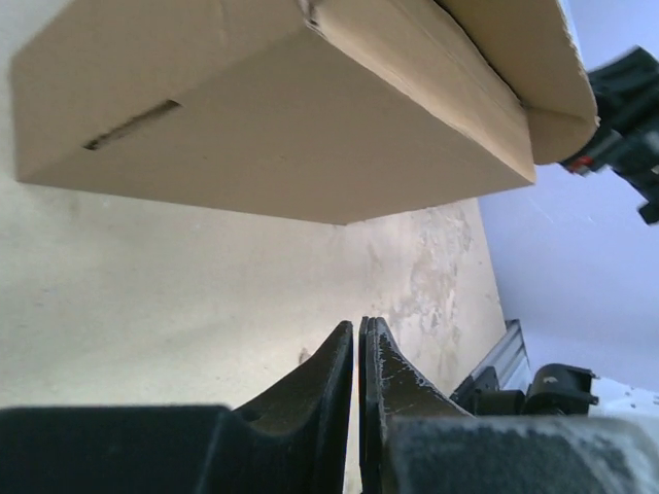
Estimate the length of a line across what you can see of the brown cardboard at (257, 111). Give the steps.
True size: about 32.6 cm
Endpoints: (14, 111), (594, 111)
Size in pixels = 594 - 14 = 580 px
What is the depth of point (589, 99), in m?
0.27
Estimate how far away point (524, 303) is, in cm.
83.2
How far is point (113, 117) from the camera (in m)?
0.16
